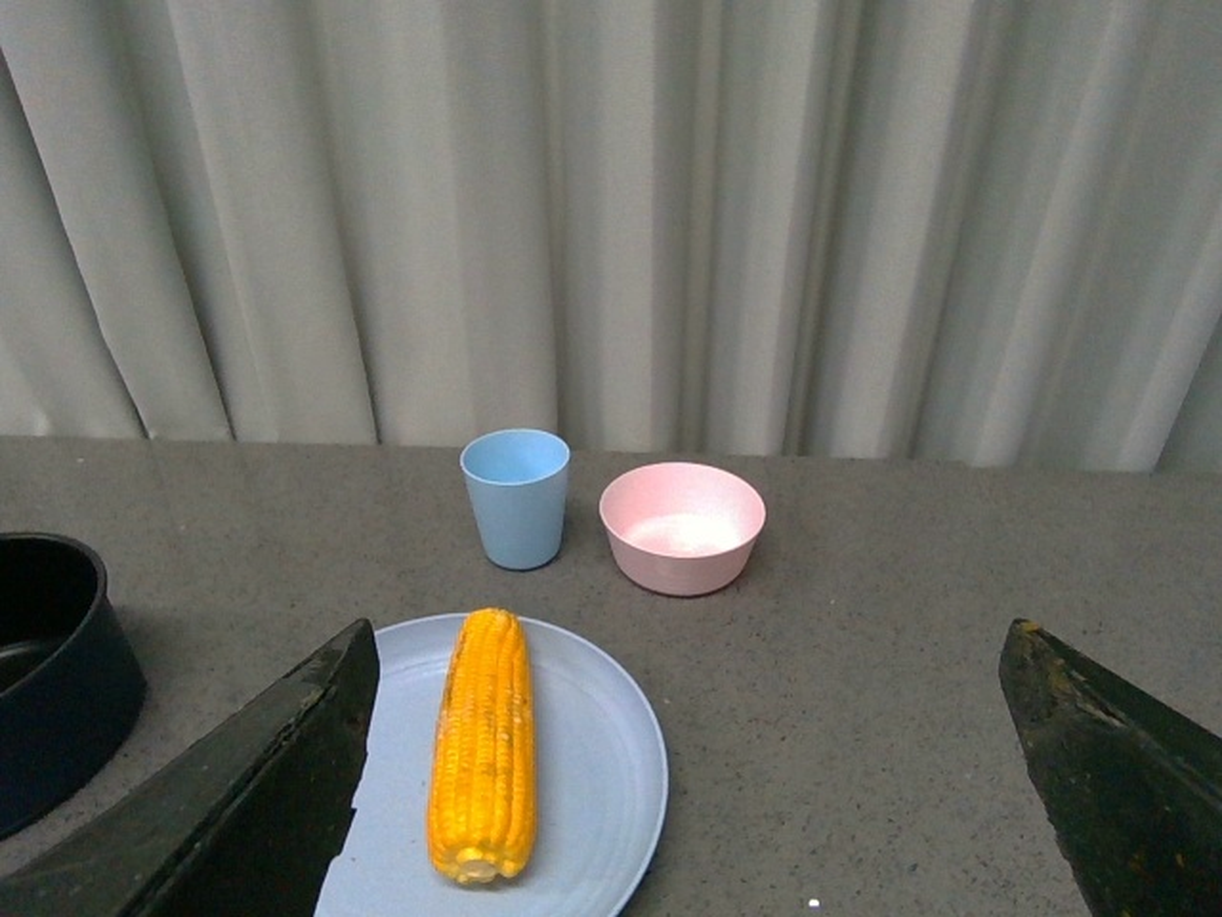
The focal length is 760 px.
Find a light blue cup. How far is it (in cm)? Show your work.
Pixel: (520, 535)
Edges: (514, 430), (514, 568)
Size in the image = 568 − 430 = 138 px
True size ≈ 10.5 cm
Depth = focal length × true size ÷ size in the image = 760 × 10.5 ÷ 138 = 57.8 cm
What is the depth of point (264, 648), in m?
0.496
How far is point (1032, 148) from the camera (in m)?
0.593
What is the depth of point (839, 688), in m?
0.460
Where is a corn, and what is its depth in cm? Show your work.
Pixel: (482, 791)
Edges: (436, 746), (533, 746)
Size in the image = 533 − 436 = 97 px
True size ≈ 4.7 cm
Depth = focal length × true size ÷ size in the image = 760 × 4.7 ÷ 97 = 36.8 cm
